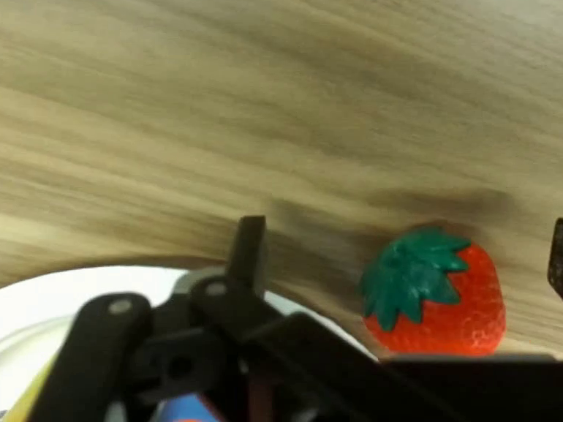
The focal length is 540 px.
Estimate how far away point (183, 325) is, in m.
0.112
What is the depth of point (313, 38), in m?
0.166
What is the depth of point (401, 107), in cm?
17.5
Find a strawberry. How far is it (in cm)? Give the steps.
Position in the image: (432, 292)
Edges: (361, 291), (500, 291)
Size in pixels = 500 − 361 = 139 px
Physical size ≈ 4.5 cm
Distance from the camera = focal length × physical size ÷ size in pixels = 540 × 4.5 ÷ 139 = 17.5 cm
